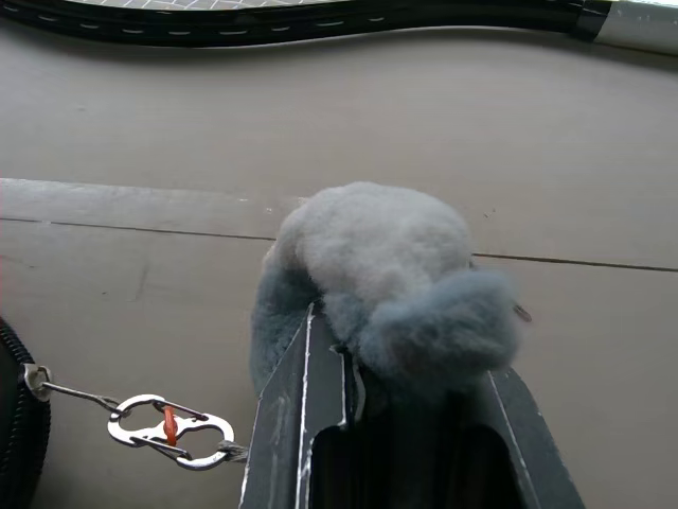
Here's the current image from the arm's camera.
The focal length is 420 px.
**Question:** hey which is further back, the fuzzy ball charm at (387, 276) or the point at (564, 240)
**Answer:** The point at (564, 240)

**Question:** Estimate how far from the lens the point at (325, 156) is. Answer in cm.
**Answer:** 19.2 cm

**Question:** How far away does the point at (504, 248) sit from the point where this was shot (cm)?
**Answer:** 16.5 cm

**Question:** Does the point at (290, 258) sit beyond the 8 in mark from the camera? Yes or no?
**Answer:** No

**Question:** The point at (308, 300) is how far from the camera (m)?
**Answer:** 0.092 m

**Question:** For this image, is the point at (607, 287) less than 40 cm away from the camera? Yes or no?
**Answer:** Yes

